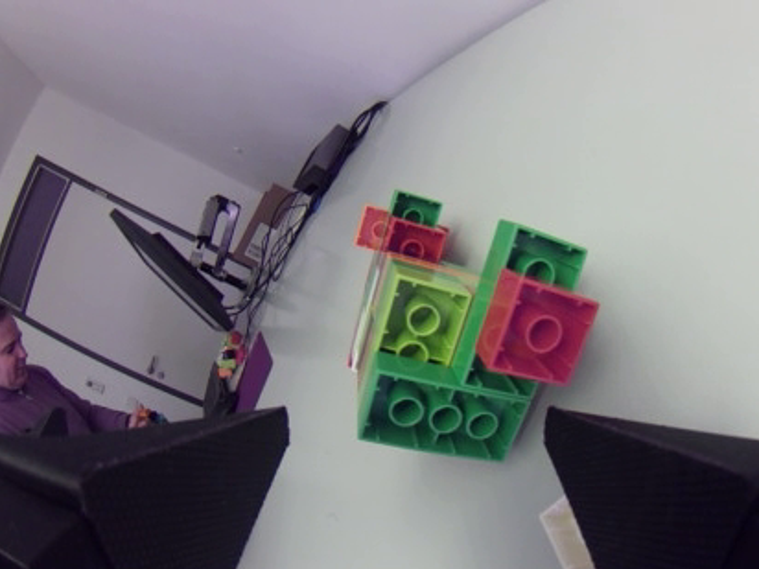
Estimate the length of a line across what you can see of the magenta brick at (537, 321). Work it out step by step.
Physical size ≈ 3.1 cm
Edges: (519, 376), (550, 285)
Apparent size = sqrt((550 - 519)^2 + (376 - 285)^2) = 96 px
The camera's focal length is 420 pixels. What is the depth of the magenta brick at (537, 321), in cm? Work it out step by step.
Distance from the camera = focal length * physical size / apparent size = 420 * 3.1 / 96 = 13.6 cm
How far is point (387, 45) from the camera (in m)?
0.615
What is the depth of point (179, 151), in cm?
220.0
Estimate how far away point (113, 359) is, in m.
2.210
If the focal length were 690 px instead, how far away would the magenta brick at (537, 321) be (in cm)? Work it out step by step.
Distance from the camera = focal length * physical size / apparent size = 690 * 3.1 / 96 = 22.3 cm
